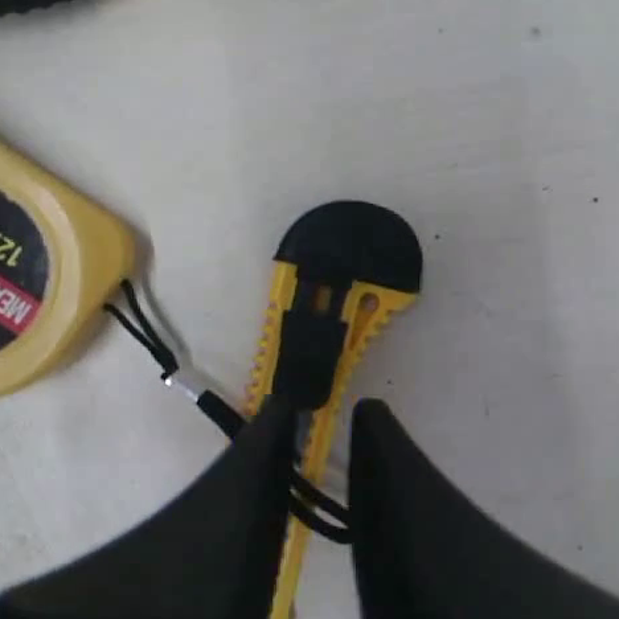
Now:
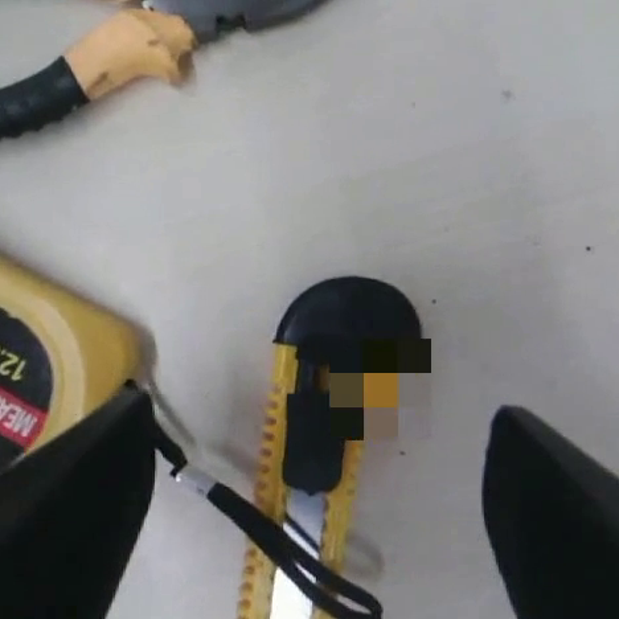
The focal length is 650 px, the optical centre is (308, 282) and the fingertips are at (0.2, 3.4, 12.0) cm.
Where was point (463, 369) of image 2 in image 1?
[458, 307]
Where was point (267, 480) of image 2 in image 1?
[256, 393]
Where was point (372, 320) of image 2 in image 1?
[374, 247]
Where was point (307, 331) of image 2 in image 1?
[308, 252]
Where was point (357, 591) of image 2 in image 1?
[335, 506]
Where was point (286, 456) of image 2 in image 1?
[276, 372]
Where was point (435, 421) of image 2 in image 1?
[424, 355]
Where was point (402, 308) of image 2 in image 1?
[406, 240]
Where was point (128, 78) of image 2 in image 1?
out of view
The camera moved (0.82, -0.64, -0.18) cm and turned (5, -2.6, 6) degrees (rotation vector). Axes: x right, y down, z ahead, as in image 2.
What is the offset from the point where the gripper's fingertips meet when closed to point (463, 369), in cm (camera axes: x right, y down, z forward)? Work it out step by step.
Match in image 1: (458, 307)
Lens distortion: small
Without the rotation = (458, 307) rotated by (-5, 2.6, -6) degrees = (495, 347)
Disparity in x = 495 - 463 = 32 px
Pixels from centre = 495 - 308 = 187 px
Depth = (focal length * move right - pixels from centre * move ahead) / disparity = (650 * 0.82 - 187 * (-0.18)) / 32 = (533 - (-33.66)) / 32 = 566.66 / 32 = 17.7 cm
Right of the camera = (x - centre x) * depth / focal length = (463 - 308) * 17.7 / 650 = 4.2 cm
Down from the camera = (y - centre y) * depth / focal length = (369 - 282) * 17.7 / 650 = 2.4 cm
Offset = (right, down, depth) - fingertips = (4.2, 2.4, 17.7) - (0.2, 3.4, 12.0) = (4.0, -1.0, 5.7) cm
Is that point where the fingertips would close? no
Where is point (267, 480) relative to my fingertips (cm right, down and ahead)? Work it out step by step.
Match in image 1: (256, 393)
Lens distortion: small
Without the rotation = (256, 393) rotated by (-5, 2.6, -6) degrees = (300, 455)
Disparity in x = 300 - 267 = 33 px
Pixels from centre = 300 - 308 = -8 px
Depth = (focal length * move right - pixels from centre * move ahead) / disparity = (650 * 0.82 - (-8) * (-0.18)) / 33 = (533 - 1.44) / 33 = 531.56 / 33 = 16.1 cm
Right of the camera = (x - centre x) * depth / focal length = (267 - 308) * 16.1 / 650 = -1.0 cm
Down from the camera = (y - centre y) * depth / focal length = (480 - 282) * 16.1 / 650 = 4.9 cm
Offset = (right, down, depth) - fingertips = (-1.0, 4.9, 16.1) - (0.2, 3.4, 12.0) = (-1.2, 1.5, 4.1) cm
Is that point where the fingertips would close? no
